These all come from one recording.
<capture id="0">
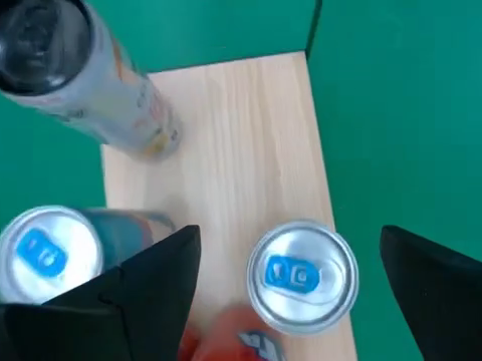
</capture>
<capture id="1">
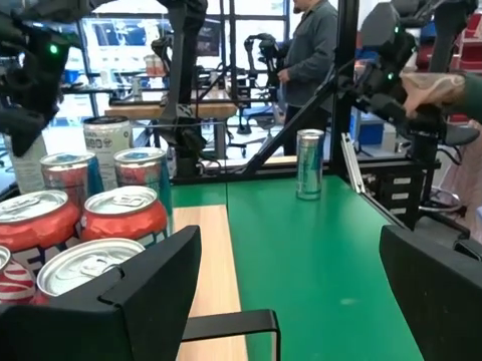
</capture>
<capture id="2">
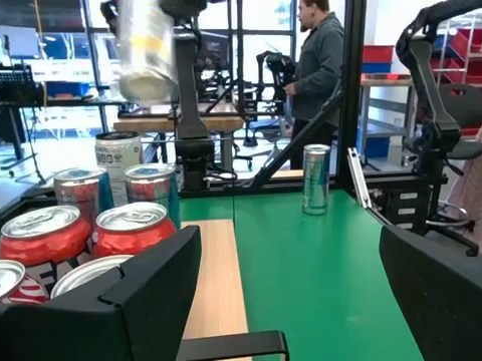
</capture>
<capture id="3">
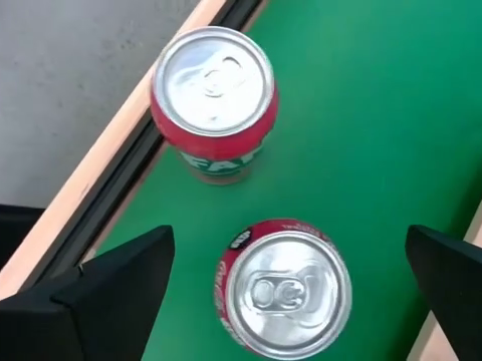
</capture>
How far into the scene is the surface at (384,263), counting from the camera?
25.9 centimetres
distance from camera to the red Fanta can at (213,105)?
14.6 centimetres
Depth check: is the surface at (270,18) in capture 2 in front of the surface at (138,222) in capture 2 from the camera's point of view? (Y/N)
N
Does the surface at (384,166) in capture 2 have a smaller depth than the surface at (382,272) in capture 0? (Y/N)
N
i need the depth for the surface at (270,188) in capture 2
81.1 centimetres
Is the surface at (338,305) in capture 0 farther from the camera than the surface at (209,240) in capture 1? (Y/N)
N
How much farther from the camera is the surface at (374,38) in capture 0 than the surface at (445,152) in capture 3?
6.2 centimetres
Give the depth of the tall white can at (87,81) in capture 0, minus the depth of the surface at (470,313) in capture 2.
8.0 centimetres
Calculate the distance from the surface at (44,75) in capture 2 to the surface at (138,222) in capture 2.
422.7 centimetres
